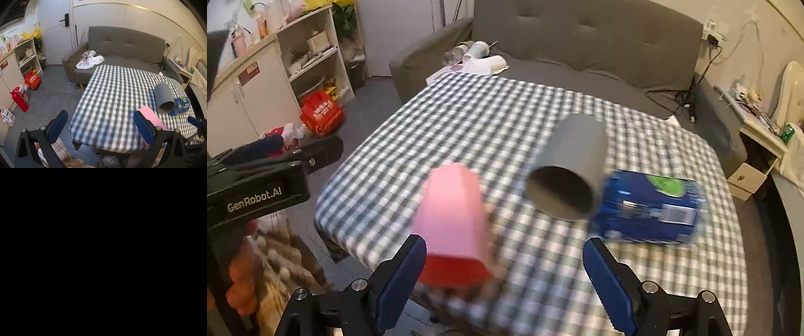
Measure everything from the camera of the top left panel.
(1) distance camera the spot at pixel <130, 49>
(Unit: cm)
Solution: ~96.3 cm.
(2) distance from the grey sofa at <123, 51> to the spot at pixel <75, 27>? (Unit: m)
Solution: ~0.785 m.
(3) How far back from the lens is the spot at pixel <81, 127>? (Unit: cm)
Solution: ~19.3 cm.
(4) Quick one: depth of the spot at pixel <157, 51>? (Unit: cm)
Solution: ~85.3 cm.
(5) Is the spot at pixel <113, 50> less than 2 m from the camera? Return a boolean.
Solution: True
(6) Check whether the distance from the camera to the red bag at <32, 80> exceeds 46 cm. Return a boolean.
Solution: True
